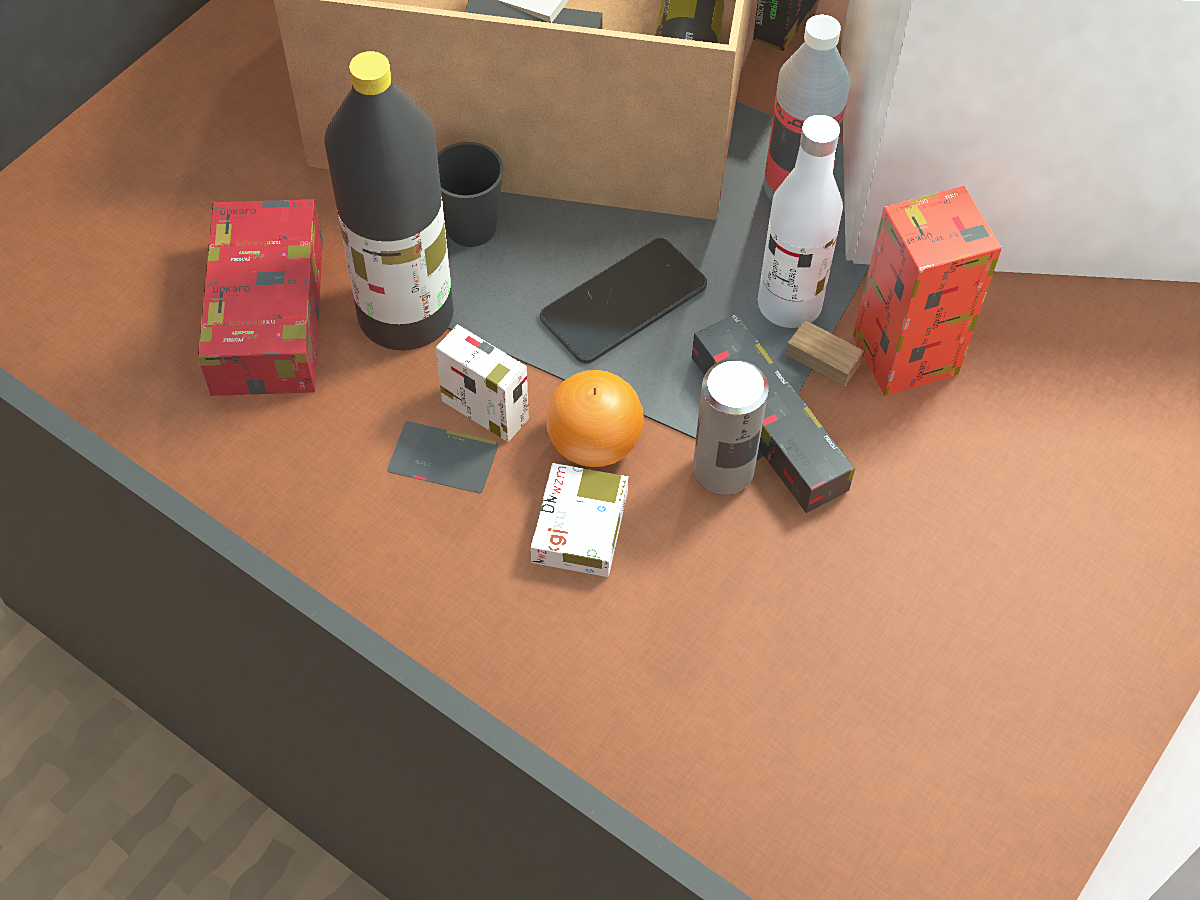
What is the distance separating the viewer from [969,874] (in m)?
1.26

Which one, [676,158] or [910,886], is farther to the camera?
[676,158]

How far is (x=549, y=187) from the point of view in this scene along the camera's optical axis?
5.209 ft

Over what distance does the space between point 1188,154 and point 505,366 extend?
60.5cm

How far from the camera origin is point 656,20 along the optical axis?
5.658ft

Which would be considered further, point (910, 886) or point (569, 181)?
point (569, 181)

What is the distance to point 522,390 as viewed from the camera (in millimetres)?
1422

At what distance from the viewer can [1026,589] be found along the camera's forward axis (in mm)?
1387

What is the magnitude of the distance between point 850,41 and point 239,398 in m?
0.68

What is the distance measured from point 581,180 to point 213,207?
340 millimetres

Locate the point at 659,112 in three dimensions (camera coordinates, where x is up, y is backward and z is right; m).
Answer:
(0.299, -1.478, 0.053)

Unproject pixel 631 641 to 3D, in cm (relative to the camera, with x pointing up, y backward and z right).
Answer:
(-15.6, -135.8, 2.6)

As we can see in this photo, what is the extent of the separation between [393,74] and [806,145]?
391 millimetres

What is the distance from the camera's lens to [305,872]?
186.3 centimetres

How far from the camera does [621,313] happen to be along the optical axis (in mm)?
1519

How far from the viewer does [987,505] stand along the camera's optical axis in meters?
1.43

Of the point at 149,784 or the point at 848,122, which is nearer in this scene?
the point at 848,122
